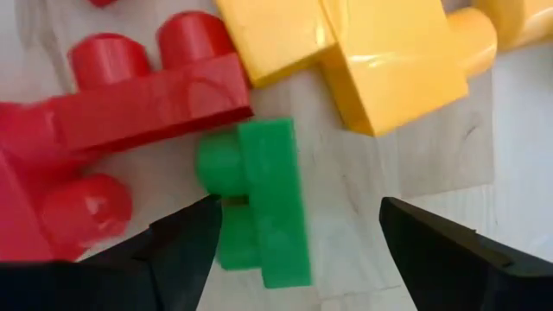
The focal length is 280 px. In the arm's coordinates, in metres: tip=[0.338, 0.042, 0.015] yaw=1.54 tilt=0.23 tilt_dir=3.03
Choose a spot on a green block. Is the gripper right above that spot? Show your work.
Green block: pixel (246, 165)
Going straight down, the gripper lands at: (304, 204)
Error right in the image ≈ -0.022 m
Error up in the image ≈ 0.016 m
Image right, in the arm's axes = (cos(yaw), sin(yaw)) = (cos(1.54), sin(1.54)) = (0.031, 1.000)
Image up, in the arm's axes = (-sin(yaw), cos(yaw)) = (-1.000, 0.031)
Move = error right * image right + error up * image up = -0.022 * (0.031, 1.000) + 0.016 * (-1.000, 0.031) = (-0.017, -0.022) m
New position = tip + move = (0.338, 0.042) + (-0.017, -0.022) = (0.321, 0.020) m
Distance to move = sqrt((-0.017)^2 + (-0.022)^2) = 0.028 m
Lined up (within 0.02 m)? 0.028 >= 0.02, so no
